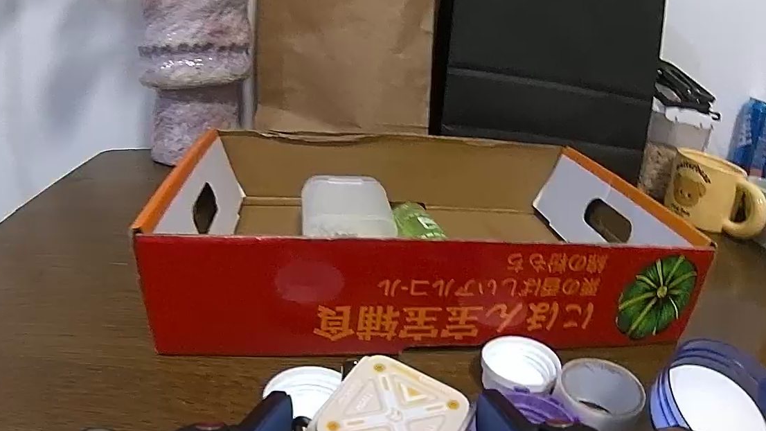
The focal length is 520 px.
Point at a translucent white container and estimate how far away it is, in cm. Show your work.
Pixel: (345, 207)
Edge pixels: (301, 206), (390, 206)
Size in pixels = 390 - 301 = 89 px
True size ≈ 6.4 cm
Distance = focal length * true size / size in pixels = 520 * 6.4 / 89 = 37.4 cm
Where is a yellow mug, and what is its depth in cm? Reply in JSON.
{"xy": [708, 190], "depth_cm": 50.9}
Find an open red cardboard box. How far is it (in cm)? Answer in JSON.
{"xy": [424, 297], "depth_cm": 25.8}
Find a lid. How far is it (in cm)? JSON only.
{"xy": [722, 408], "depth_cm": 17.5}
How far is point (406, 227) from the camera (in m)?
0.362
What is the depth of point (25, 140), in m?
0.628
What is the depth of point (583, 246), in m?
0.256
